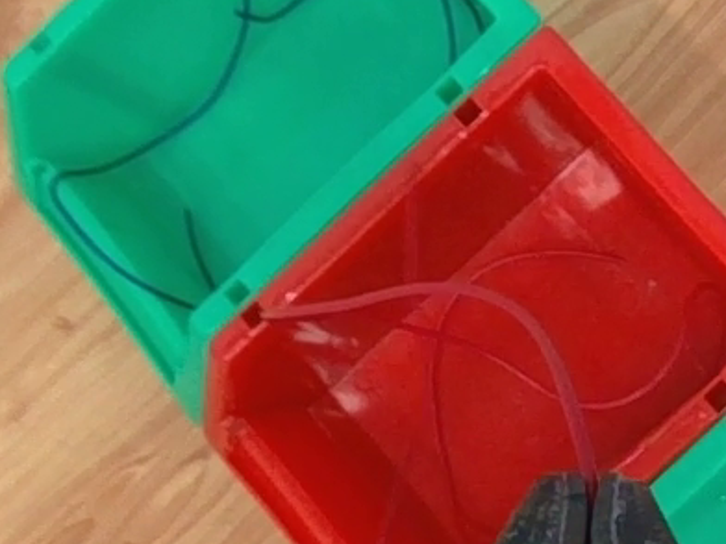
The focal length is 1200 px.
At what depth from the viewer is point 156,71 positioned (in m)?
0.453

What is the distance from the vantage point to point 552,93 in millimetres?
362

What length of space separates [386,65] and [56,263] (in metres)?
0.154

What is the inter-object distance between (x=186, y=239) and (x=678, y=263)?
0.188m

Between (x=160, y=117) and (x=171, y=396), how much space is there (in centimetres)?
10.5

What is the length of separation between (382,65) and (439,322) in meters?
0.100

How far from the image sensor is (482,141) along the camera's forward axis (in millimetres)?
364

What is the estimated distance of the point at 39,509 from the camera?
48.5cm

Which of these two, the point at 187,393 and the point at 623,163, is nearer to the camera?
the point at 623,163

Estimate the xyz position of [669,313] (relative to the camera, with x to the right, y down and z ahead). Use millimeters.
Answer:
(105, 14, 399)

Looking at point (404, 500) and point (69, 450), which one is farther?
point (69, 450)

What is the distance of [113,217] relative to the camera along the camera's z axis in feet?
1.481

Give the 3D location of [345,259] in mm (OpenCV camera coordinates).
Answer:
(-4, -3, 371)

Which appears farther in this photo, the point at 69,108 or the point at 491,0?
the point at 69,108

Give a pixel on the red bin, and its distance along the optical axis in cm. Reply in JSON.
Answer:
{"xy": [334, 459], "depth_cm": 42.6}

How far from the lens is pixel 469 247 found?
1.384 feet

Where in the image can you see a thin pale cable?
(449, 289)

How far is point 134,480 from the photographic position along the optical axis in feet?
1.547

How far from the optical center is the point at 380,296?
15.84 inches
